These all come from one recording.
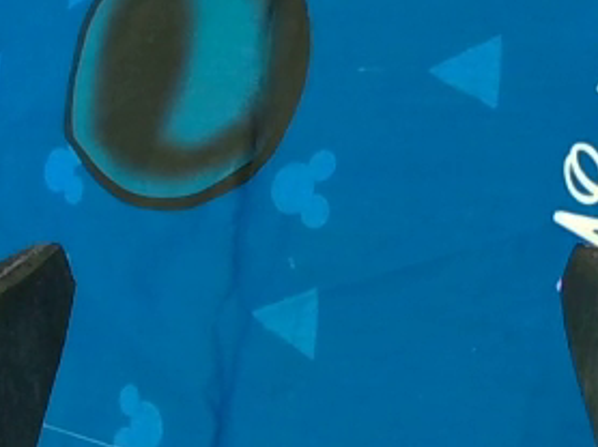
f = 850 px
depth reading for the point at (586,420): 31.9cm
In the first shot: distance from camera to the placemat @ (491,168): 34.4cm
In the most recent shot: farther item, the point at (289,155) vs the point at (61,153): the point at (61,153)
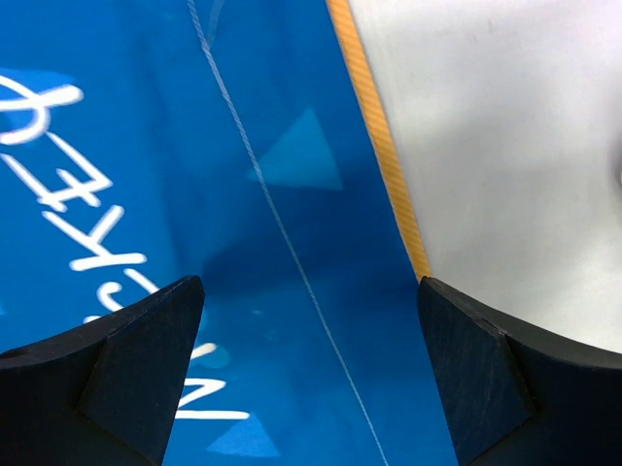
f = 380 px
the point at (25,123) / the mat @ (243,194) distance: 8.5cm
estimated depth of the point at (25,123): 14.1cm
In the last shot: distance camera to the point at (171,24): 12.9cm
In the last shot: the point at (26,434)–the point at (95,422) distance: 1.8cm
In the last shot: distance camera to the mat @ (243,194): 14.5cm
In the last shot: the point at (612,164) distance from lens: 14.1cm
